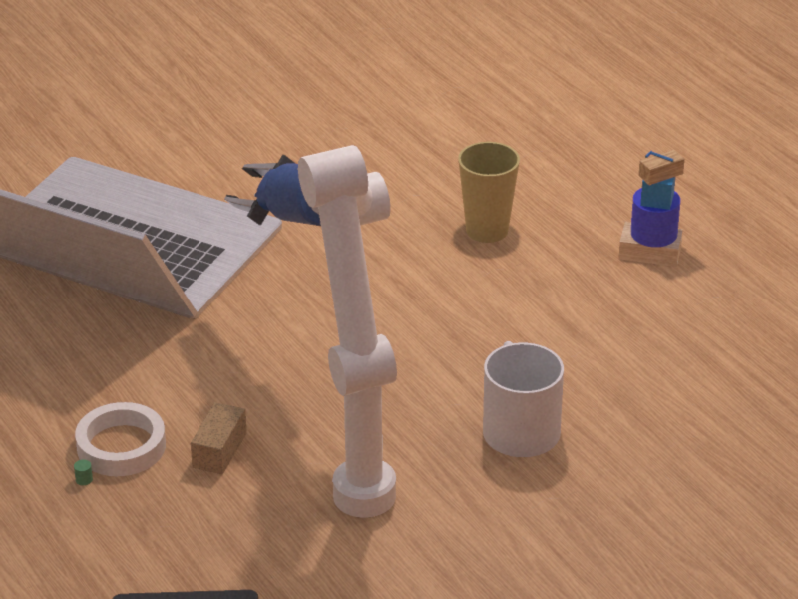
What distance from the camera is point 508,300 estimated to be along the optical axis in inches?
111.75

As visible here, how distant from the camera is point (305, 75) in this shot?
326.1 centimetres

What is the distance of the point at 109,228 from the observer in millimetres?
2642

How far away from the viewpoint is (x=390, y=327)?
279.6 centimetres

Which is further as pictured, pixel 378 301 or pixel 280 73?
pixel 280 73

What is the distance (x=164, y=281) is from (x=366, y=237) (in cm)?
33.2

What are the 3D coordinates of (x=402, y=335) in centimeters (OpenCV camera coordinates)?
(0.4, 4.5, 278.3)

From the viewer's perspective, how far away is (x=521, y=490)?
100.80 inches

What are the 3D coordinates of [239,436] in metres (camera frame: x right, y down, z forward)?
(-0.183, 0.158, 2.615)

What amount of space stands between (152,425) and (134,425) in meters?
0.039

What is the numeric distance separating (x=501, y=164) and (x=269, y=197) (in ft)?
1.404

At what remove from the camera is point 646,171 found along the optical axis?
9.254 feet

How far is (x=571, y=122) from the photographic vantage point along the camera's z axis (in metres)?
3.161

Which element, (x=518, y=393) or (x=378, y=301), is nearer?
(x=518, y=393)

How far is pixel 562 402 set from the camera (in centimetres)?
268.2

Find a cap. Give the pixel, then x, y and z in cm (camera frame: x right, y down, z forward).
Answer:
(83, 472), at (-35.5, 19.4, 255.7)

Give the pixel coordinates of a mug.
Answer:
(522,399)

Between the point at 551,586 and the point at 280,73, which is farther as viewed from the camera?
the point at 280,73

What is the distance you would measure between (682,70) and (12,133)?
3.133 feet
